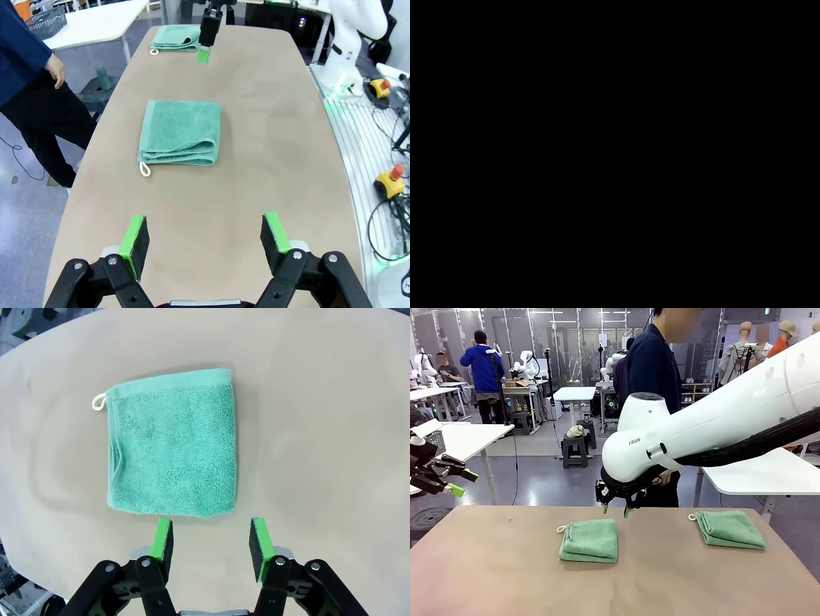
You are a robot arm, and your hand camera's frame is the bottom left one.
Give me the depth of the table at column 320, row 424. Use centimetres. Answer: That's 26.0 centimetres.
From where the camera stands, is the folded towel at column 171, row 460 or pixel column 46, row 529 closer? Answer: the folded towel at column 171, row 460
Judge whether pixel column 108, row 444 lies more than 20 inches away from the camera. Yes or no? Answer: no
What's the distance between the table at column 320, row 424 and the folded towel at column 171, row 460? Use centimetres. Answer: About 19.7 centimetres.
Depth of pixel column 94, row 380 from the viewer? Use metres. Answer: About 0.311 metres.
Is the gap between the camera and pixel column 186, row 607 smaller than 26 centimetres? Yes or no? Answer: no
